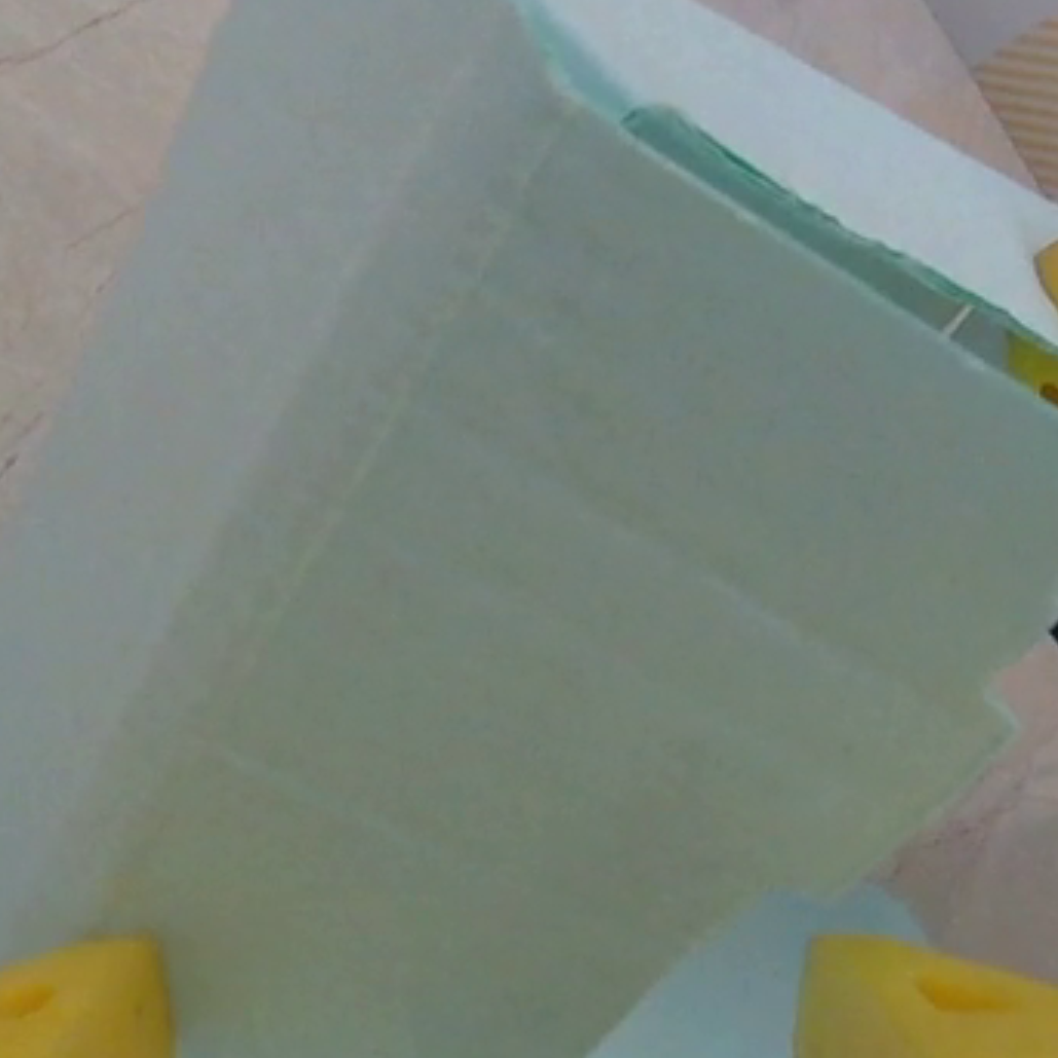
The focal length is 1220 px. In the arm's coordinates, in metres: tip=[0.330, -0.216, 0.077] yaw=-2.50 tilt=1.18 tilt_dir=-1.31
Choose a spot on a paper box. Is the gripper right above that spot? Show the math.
Paper box: at (541, 532)
Spot straight below the gripper: (483, 1002)
Offset right in the picture ≈ -0.021 m (measured in the arm's xy plane; from this camera angle, the point appears right of the landing spot)
Offset up in the picture ≈ 0.019 m
Picture right, in the arm's axes = (cos(yaw), sin(yaw)) = (cos(-2.50), sin(-2.50)) = (-0.801, -0.598)
Picture up, in the arm's axes = (-sin(yaw), cos(yaw)) = (0.598, -0.801)
Move = offset right × picture right + offset up × picture up = -0.021 × (-0.801, -0.598) + 0.019 × (0.598, -0.801) = (0.028, -0.003) m
New position = tip + move = (0.330, -0.216) + (0.028, -0.003) = (0.358, -0.219) m
Distance to move = √(0.028² + (-0.003)²) = 0.028 m
Lined up (within 0.02 m)? 0.028 ≥ 0.02, so no
